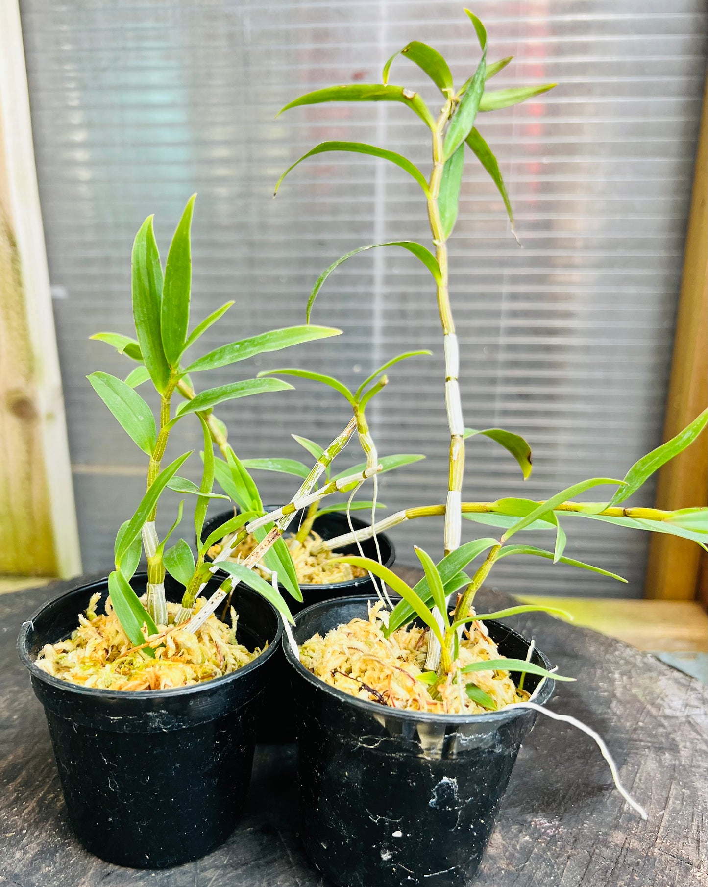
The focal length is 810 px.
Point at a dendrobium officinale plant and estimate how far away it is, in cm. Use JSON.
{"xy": [153, 438], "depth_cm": 30.5}
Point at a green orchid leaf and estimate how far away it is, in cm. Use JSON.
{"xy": [148, 304], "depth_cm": 28.1}
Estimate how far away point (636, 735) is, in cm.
37.0
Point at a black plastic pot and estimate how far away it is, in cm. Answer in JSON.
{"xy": [154, 742], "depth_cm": 27.7}
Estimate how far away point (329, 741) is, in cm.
27.7
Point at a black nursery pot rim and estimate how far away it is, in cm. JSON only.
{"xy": [408, 711], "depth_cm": 25.9}
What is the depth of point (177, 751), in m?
0.281
